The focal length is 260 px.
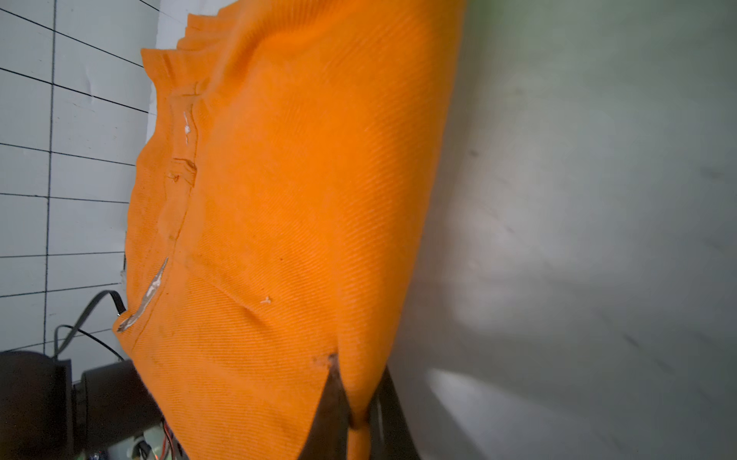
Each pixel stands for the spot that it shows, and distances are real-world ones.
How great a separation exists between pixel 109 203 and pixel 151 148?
214 millimetres

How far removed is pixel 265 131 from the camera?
4.46 inches

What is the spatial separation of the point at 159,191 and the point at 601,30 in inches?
12.87

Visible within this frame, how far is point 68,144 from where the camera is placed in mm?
361

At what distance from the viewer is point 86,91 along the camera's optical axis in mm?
350

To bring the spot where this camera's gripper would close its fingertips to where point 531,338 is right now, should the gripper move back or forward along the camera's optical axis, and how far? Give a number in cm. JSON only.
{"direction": "back", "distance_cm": 2.2}

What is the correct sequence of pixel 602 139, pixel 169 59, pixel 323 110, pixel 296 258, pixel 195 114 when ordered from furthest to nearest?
pixel 169 59 → pixel 195 114 → pixel 296 258 → pixel 323 110 → pixel 602 139

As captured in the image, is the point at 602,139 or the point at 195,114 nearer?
the point at 602,139

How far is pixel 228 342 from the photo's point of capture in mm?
130

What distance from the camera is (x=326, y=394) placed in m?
0.076

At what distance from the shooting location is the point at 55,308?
16.49 inches

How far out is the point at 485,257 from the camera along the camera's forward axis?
79mm

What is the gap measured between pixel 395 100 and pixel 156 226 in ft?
0.900

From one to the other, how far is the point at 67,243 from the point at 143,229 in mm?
266

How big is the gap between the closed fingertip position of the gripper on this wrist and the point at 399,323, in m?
0.023

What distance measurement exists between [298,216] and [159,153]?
0.870 ft

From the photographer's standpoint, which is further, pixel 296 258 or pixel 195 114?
pixel 195 114

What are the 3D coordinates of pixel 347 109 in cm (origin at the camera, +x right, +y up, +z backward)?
(-0.4, 3.4, -7.7)

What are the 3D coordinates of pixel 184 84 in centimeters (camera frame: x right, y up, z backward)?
(-16.7, 12.8, -24.3)

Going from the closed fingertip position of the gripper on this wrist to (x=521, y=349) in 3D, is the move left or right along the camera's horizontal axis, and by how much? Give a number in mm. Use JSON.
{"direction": "right", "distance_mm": 46}

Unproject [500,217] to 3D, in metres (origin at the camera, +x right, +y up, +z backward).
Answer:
(0.041, 0.003, -0.076)

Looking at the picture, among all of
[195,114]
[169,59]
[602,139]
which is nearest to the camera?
[602,139]

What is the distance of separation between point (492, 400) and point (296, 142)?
0.106 m

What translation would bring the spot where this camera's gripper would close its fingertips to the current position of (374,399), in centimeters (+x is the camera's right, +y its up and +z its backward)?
(0.3, 0.5, 2.0)

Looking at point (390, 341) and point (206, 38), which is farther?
point (206, 38)

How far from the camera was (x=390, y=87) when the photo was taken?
0.069 m

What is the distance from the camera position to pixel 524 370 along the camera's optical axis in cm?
7.5
